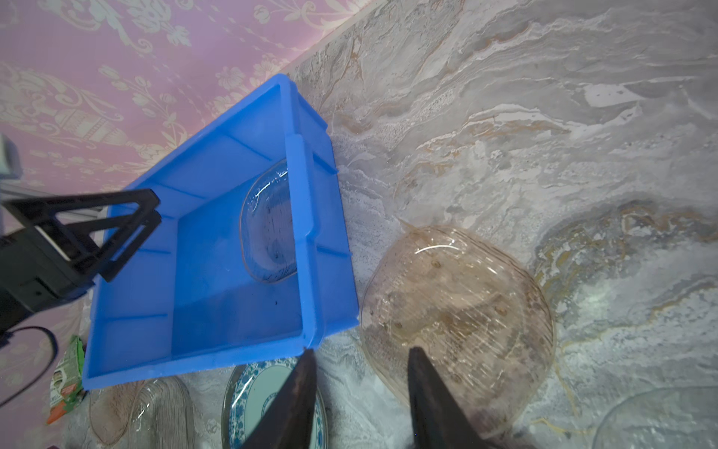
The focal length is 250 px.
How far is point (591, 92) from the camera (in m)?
0.212
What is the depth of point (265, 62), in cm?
42.6
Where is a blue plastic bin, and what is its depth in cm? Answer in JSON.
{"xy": [183, 315], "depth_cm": 39.0}
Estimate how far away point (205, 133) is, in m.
0.296
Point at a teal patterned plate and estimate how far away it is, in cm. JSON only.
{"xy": [258, 379], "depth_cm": 30.7}
